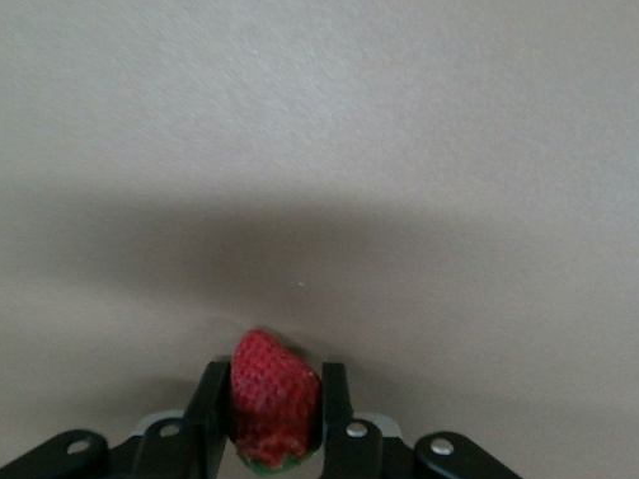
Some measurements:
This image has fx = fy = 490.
How far should the jaws open to grab the red strawberry at (269, 412)? Report lengths in m. Tell me briefly. 0.026m
If you measured the red strawberry at (269, 412) with a tape, what would you get along its longest side? Report lengths in m. Tell me briefly. It's 0.036m long.
Looking at this photo, what's the depth of the red strawberry at (269, 412)? Report lengths in m. Tell me briefly. The depth is 0.135m.
